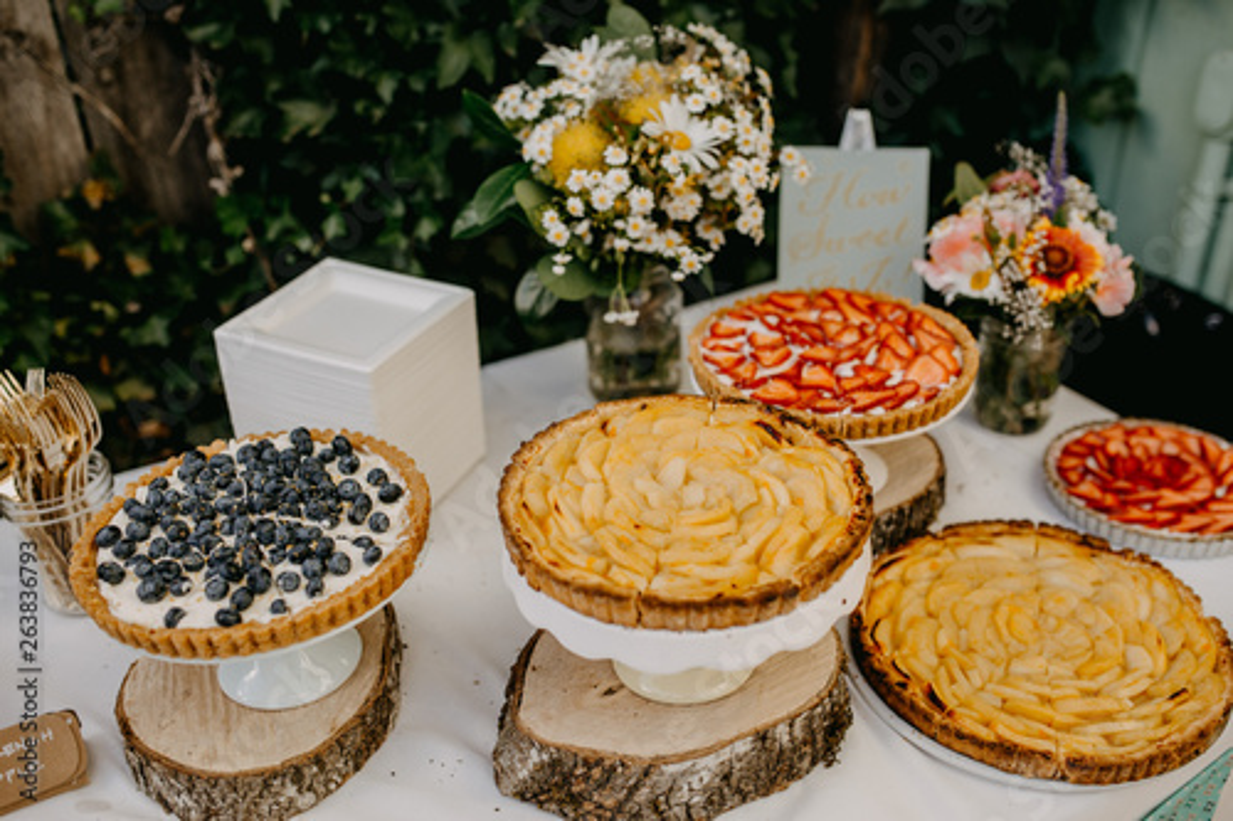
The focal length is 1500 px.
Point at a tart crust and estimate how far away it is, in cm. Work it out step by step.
Location: (657, 602)
Edge pixels: (504, 528), (869, 528)
Size in pixels = 869 - 504 = 365 px
Physical size: about 26.5 cm
Distance = focal length * physical size / size in pixels = 1500 * 26.5 / 365 = 108.9 cm
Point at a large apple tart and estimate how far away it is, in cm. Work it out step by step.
Location: (681, 511)
Edge pixels: (499, 506), (869, 511)
Size in pixels = sqrt((869 - 499)^2 + (511 - 506)^2) = 370 px
Physical size: about 28.7 cm
Distance = focal length * physical size / size in pixels = 1500 * 28.7 / 370 = 116.4 cm
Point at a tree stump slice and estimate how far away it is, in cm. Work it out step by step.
Location: (659, 740)
Edge pixels: (494, 750), (849, 723)
Size in pixels = sqrt((849 - 494)^2 + (750 - 723)^2) = 356 px
Physical size: about 28.2 cm
Distance = focal length * physical size / size in pixels = 1500 * 28.2 / 356 = 118.8 cm
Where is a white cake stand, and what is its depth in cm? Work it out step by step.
Location: (689, 649)
Edge pixels: (536, 624), (856, 600)
Size in pixels = sqrt((856 - 536)^2 + (624 - 600)^2) = 321 px
Physical size: about 23.6 cm
Distance = focal length * physical size / size in pixels = 1500 * 23.6 / 321 = 110.3 cm
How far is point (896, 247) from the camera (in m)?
1.703
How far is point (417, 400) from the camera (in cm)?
144.1
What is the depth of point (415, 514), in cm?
120.0
